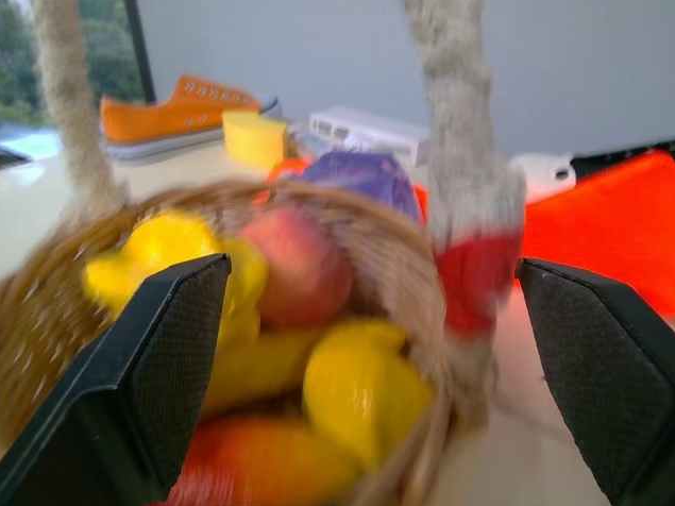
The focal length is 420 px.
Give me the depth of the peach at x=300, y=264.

8.6 inches

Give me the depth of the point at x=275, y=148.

22.2 inches

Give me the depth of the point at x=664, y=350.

2.4 inches

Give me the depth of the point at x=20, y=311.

7.1 inches

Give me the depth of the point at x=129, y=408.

2.3 inches

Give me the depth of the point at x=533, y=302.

3.8 inches

